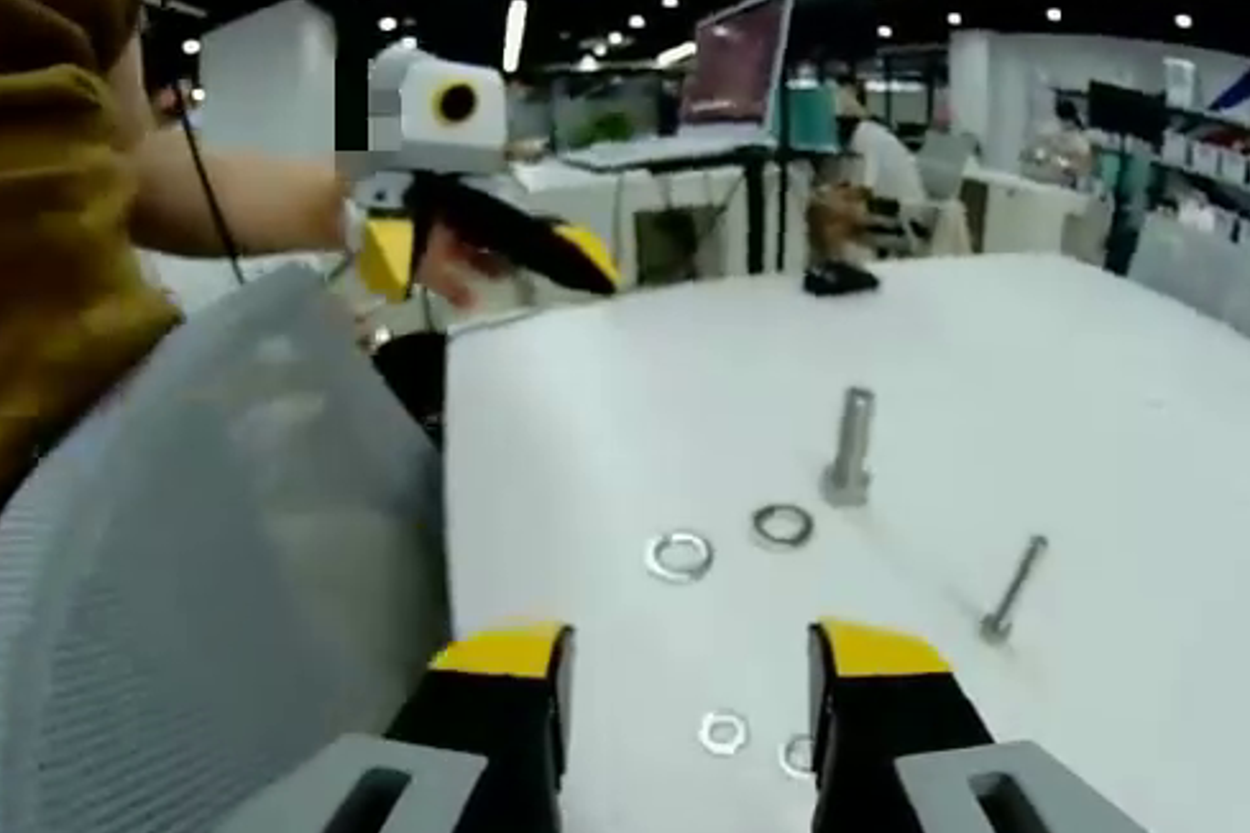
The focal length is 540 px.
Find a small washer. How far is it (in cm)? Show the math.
Location: (678, 555)
Opposite edges: (645, 558), (711, 558)
Size in pixels = 711 - 645 = 66 px
Actual size ≈ 3.4 cm
Depth = focal length × actual size / size in pixels = 540 × 3.4 / 66 = 27.8 cm
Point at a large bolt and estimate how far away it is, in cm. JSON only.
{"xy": [847, 479], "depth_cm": 29.9}
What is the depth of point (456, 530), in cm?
29.7
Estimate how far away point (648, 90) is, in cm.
396.1
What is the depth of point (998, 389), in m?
0.407
